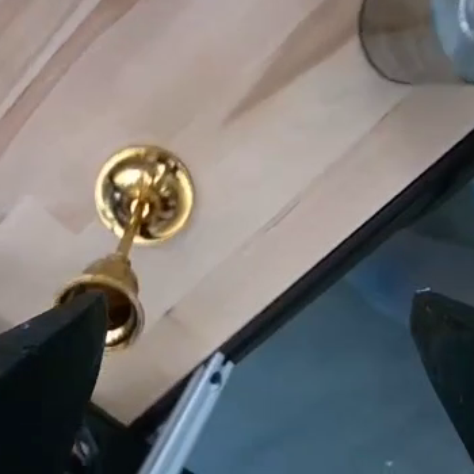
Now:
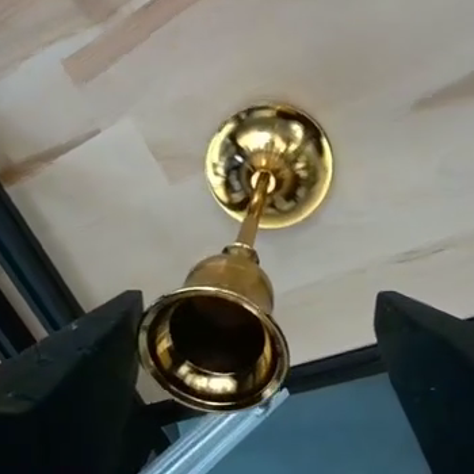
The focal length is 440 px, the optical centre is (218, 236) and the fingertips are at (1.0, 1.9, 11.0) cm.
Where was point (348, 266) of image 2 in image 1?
[233, 246]
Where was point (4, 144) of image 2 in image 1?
out of view
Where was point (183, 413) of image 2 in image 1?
[157, 420]
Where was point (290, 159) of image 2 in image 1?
[156, 187]
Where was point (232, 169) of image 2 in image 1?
[116, 207]
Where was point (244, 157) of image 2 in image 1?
[122, 193]
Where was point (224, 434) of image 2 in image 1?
[194, 415]
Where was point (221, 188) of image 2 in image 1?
[113, 223]
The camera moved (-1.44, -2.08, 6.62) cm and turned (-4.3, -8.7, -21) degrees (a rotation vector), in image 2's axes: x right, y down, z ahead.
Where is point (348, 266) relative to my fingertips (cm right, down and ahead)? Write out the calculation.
Match in image 1: (233, 246)
Lens distortion: small
Without the rotation = (233, 246) rotated by (4.3, 8.7, 21) degrees = (301, 231)
Disparity in x = 301 - 348 = -47 px
Pixels from centre = 301 - 218 = 83 px
Depth = (focal length · move right - pixels from centre · move ahead) / disparity = (440 · (-1.44) - 83 · 6.62) / (-47) = (-633.6 - 549.46) / (-47) = -1183.06 / (-47) = 25.2 cm
Right of the camera = (x - centre x) · depth / focal length = (348 - 218) · 25.2 / 440 = 7.4 cm
Down from the camera = (y - centre y) · depth / focal length = (266 - 236) · 25.2 / 440 = 1.7 cm
From the fingertips = (right, down, depth) - fingertips = (7.4, 1.7, 25.2) - (1.0, 1.9, 11.0) = (6.4, -0.2, 14.2) cm
Between the fingers? no
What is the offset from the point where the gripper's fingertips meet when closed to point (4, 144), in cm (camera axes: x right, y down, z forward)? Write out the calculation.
Match in image 1: out of view, so can't triangulate
Depth by eye ≈ 27.1 cm
Right of the camera ≈ -13.3 cm
Down from the camera ≈ -5.8 cm
From the fingertips = (right, down, depth) - fingertips = (-13.3, -5.8, 27.1) - (1.0, 1.9, 11.0) = (-14.3, -7.7, 16.1) cm
Between the fingers? no
